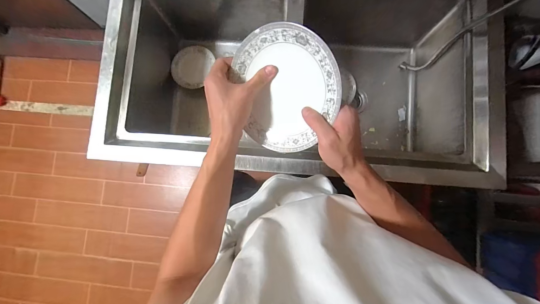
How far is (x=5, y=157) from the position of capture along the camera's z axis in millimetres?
1472

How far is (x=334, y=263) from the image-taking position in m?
0.252

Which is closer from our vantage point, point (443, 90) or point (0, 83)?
point (443, 90)

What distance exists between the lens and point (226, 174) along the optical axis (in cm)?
37.8

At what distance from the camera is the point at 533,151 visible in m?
1.161

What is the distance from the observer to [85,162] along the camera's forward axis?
1.470 m

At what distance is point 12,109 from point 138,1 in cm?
141.1

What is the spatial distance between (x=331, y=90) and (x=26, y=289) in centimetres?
201.9

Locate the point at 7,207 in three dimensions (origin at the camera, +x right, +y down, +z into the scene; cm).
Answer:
(-155.0, 32.7, 146.1)

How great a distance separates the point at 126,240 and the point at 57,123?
2.693 feet

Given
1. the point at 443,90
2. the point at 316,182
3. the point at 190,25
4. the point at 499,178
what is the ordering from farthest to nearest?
1. the point at 190,25
2. the point at 443,90
3. the point at 499,178
4. the point at 316,182

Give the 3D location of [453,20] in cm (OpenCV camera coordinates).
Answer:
(51.5, -36.8, 69.6)

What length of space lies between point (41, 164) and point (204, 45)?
4.249ft

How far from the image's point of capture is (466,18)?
66.2cm

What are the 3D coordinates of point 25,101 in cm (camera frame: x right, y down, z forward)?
(-147.3, -30.5, 149.2)

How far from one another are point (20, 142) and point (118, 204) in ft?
2.386

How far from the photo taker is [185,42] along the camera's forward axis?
3.066ft

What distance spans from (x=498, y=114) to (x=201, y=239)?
746 mm

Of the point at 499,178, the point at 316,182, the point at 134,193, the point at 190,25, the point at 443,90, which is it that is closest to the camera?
the point at 316,182

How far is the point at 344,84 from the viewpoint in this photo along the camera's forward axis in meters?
0.919

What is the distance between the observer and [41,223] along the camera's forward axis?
4.747 feet

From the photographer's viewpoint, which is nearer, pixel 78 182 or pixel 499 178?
pixel 499 178

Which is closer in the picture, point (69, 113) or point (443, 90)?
point (443, 90)
